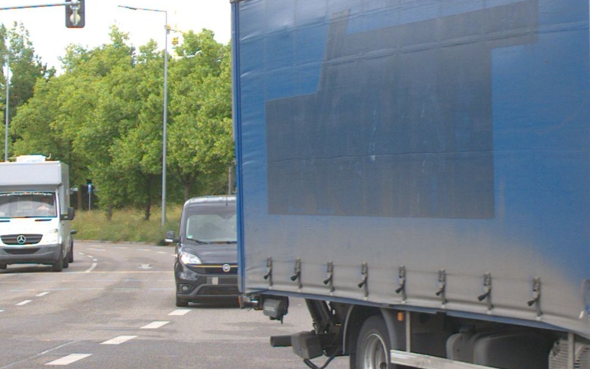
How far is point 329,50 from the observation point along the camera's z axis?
15756mm

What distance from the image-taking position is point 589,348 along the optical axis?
12.6 meters

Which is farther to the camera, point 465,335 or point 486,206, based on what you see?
point 465,335

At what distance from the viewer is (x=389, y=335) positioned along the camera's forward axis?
49.6 ft

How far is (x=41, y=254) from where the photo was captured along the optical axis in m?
47.8

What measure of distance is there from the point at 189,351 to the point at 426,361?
8.31 metres

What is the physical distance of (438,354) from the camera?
1485cm

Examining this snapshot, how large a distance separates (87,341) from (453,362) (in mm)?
10750

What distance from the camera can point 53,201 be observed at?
5057cm

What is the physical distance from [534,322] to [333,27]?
13.0ft

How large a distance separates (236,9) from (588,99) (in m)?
6.15

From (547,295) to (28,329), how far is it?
49.7 feet

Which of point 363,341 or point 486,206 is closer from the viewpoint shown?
point 486,206

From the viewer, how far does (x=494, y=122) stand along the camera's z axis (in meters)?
13.0

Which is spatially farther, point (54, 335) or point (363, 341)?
point (54, 335)

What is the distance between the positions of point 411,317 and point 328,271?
101 centimetres

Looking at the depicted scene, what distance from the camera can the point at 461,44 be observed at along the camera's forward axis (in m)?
13.4

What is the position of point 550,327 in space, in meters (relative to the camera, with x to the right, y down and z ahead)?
(1.67, 0.93, 12.38)

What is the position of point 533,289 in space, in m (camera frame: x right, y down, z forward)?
(1.58, 0.69, 12.56)

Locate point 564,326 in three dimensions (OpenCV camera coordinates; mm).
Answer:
(1738, 914, 12234)

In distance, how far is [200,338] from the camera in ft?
79.9

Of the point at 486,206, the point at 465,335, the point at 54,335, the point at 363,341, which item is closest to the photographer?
the point at 486,206

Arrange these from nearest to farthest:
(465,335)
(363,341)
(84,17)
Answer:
(465,335), (363,341), (84,17)
